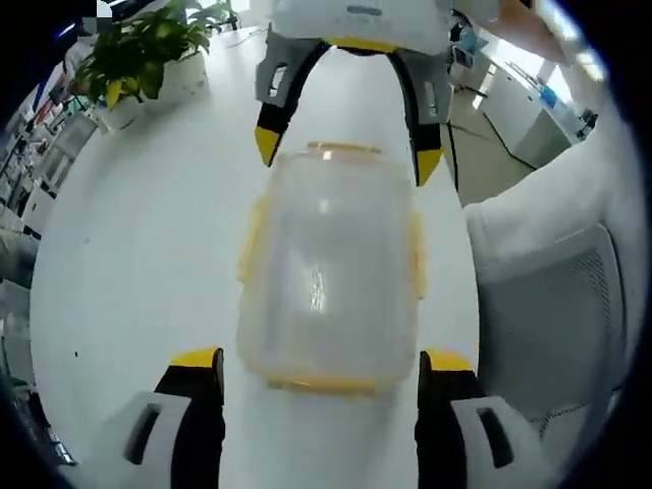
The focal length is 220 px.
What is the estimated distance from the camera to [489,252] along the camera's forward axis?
198 mm

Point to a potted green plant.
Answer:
(143, 56)

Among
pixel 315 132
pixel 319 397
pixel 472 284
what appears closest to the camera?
pixel 319 397

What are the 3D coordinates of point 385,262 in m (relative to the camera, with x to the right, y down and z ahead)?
(0.060, 0.010, 0.204)

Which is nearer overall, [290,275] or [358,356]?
[358,356]

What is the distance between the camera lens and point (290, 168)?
0.801 feet

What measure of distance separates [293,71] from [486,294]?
10.91 inches

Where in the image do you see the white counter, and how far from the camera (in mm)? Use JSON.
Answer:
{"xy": [143, 255], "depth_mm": 206}

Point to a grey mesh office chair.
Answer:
(555,295)

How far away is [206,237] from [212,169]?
0.343ft

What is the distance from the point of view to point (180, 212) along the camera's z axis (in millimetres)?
226

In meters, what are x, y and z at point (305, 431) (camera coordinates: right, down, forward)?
(-0.017, 0.165, 0.147)

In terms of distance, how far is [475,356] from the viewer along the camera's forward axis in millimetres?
169

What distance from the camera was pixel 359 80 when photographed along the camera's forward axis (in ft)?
1.122

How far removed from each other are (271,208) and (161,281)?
15.6 centimetres

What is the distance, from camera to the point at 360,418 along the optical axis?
152 millimetres

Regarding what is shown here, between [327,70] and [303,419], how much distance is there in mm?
600

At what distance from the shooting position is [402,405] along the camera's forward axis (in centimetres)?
15.5

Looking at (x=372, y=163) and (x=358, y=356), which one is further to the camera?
(x=372, y=163)

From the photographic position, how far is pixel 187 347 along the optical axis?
17.1cm
